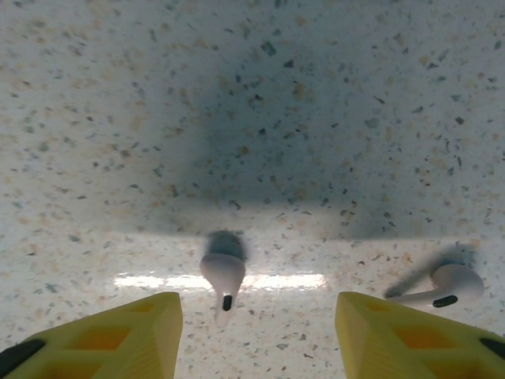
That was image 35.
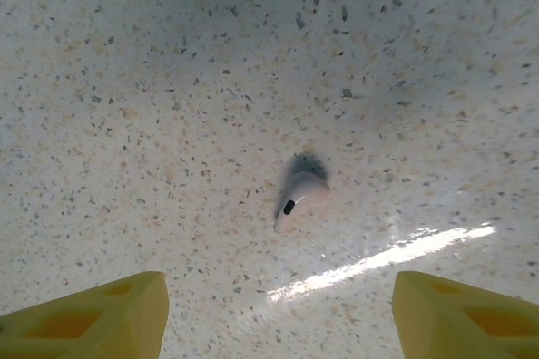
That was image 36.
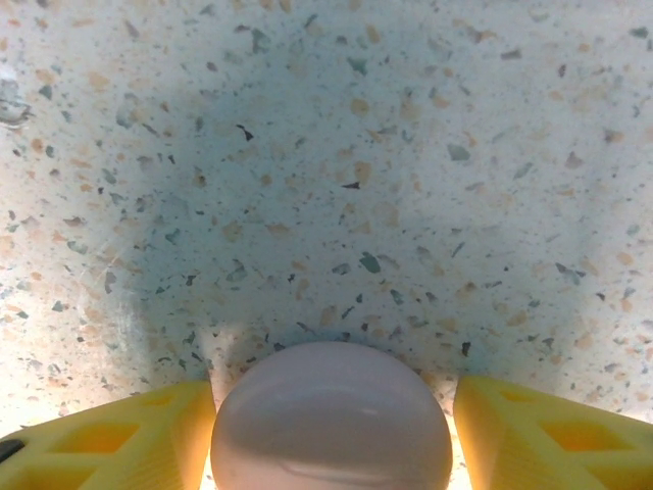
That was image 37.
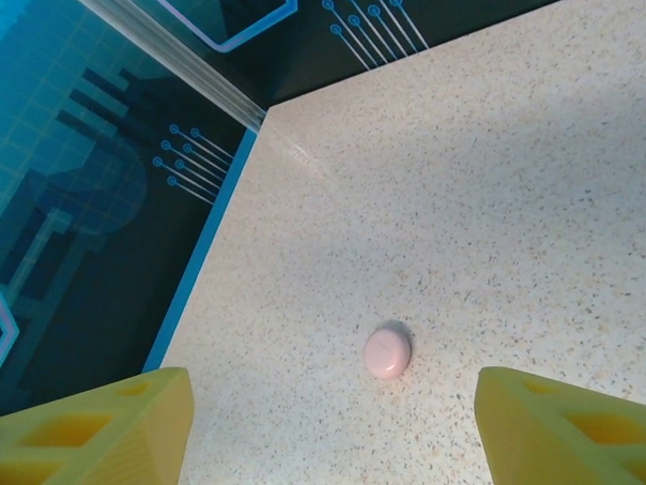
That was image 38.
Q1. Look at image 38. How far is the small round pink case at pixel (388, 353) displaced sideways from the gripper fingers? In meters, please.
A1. 0.06 m right

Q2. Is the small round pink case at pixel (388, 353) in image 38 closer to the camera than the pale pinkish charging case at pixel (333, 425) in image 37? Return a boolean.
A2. False

